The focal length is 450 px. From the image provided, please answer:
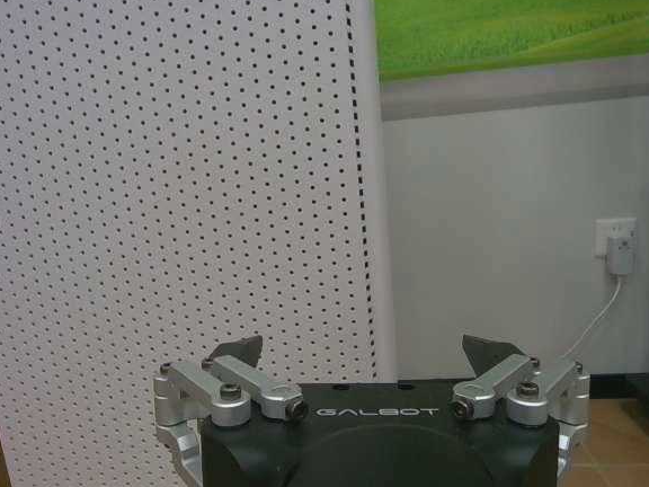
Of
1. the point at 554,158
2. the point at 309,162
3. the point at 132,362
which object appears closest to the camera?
the point at 309,162

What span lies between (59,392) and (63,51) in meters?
0.424

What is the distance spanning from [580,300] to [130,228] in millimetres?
958

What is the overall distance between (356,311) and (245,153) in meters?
0.221

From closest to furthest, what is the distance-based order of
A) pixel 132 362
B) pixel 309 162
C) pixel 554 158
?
1. pixel 309 162
2. pixel 132 362
3. pixel 554 158

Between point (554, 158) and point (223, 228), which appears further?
point (554, 158)

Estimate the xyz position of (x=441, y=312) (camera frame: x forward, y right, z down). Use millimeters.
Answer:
(1053, 280, 166)

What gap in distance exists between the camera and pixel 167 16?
18.91 inches

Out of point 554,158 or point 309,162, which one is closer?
point 309,162

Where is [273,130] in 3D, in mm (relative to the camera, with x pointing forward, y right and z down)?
(491, -56, -125)

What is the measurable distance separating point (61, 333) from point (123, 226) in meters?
0.170

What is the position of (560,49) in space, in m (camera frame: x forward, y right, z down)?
(0.903, 0.495, -0.408)

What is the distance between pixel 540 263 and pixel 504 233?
10.8 cm

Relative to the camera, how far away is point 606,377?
102.2 centimetres

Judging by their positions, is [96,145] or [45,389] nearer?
[96,145]

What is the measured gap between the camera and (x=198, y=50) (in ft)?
1.586

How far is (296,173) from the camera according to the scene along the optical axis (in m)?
0.497

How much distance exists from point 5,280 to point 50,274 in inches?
2.47

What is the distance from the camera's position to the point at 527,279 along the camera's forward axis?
100.8cm

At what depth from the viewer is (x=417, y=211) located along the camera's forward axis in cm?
101.4

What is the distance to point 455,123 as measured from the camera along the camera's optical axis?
3.162ft

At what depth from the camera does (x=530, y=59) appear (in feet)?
3.006

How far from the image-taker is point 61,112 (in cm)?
51.6
